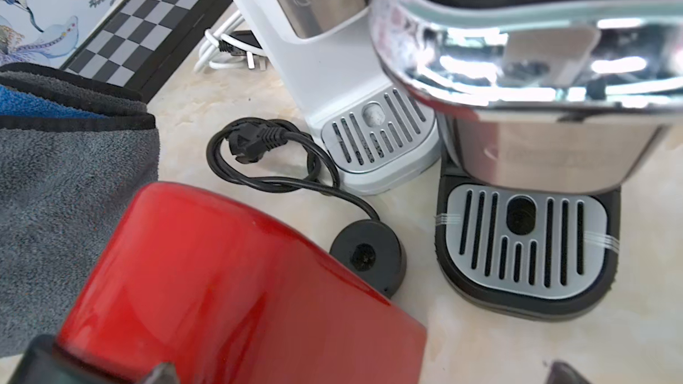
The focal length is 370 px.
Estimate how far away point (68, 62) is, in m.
0.54
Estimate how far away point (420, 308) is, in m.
0.28
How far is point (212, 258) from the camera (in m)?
0.12
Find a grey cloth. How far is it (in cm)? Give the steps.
Pixel: (44, 180)
Endpoints: (6, 116), (6, 355)
Size in the image = 355 - 116 = 239 px
Physical size ≈ 13.2 cm
Distance from the camera = focal length * physical size / size in the image = 370 * 13.2 / 239 = 20.4 cm
